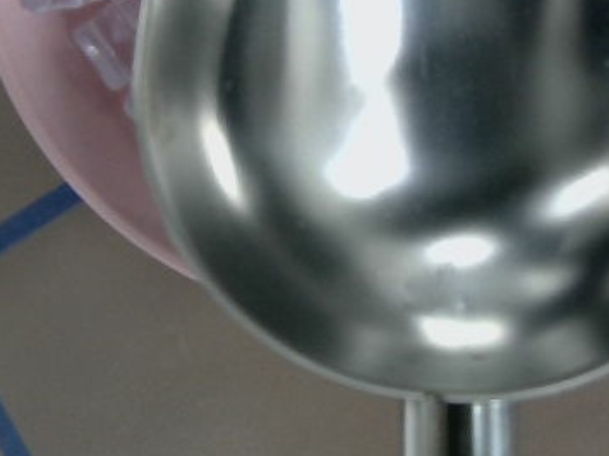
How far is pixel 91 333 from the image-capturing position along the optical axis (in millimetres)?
317

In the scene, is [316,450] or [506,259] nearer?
[506,259]

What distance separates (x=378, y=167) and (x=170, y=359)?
19.3cm

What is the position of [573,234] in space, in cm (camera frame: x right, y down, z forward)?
(4.7, 0.1, 13.7)

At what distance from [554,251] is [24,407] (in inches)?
9.93

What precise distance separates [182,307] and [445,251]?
18.6 cm

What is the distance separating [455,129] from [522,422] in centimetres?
17.6

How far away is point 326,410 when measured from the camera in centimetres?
29.9

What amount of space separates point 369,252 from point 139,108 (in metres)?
0.05

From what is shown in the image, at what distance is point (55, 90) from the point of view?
222 millimetres

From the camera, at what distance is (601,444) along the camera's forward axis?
27.8cm

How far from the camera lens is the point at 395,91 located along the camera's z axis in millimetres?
139

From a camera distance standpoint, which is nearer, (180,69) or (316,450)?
(180,69)

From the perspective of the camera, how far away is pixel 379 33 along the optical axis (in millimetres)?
141

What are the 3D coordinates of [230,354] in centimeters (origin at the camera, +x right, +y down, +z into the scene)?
(-2.7, 4.7, 30.5)

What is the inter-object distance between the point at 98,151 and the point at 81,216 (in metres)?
0.10

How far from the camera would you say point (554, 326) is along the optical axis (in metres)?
0.13

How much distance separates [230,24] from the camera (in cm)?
14.0

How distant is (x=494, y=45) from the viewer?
138mm

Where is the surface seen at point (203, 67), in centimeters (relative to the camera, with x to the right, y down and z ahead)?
(-1.7, -2.8, 13.8)

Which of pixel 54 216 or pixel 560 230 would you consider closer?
pixel 560 230
